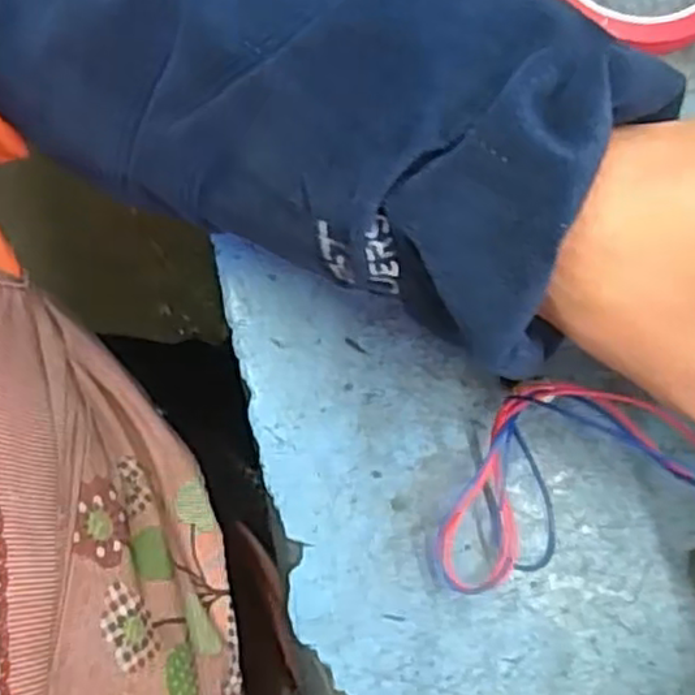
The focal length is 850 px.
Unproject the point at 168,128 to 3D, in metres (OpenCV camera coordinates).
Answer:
(-0.055, -0.069, 0.262)

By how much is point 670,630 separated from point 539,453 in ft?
0.254

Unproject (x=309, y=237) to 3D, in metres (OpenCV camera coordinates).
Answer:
(-0.011, -0.034, 0.258)

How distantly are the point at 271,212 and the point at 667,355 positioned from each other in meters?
0.121

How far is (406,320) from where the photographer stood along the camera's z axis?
1.068 ft

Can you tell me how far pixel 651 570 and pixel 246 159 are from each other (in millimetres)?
207

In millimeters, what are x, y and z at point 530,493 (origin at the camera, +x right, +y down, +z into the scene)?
(69, 54, 317)

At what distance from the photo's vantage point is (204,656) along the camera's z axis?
0.358 meters

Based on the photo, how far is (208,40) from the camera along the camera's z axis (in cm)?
25.1

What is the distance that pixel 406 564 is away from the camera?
31.2cm

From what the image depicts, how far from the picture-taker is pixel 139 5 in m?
0.261

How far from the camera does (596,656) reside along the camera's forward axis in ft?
1.006

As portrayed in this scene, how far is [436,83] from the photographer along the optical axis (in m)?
0.225

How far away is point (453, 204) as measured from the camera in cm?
22.1

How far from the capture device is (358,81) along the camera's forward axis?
230 mm
